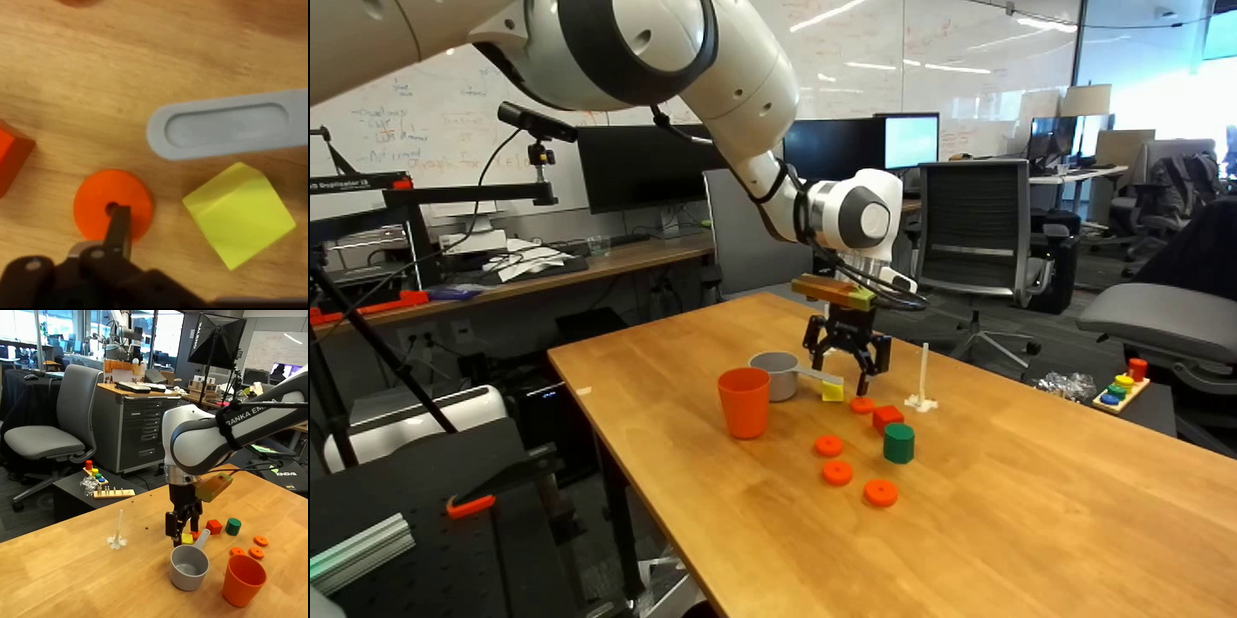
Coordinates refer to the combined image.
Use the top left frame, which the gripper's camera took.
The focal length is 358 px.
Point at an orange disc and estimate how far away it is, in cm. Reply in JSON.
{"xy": [94, 201], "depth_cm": 16.2}
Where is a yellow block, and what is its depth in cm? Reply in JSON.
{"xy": [246, 217], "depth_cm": 14.8}
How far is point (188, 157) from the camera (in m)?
0.12
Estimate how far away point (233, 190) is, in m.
0.15
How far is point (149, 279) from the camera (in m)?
0.10
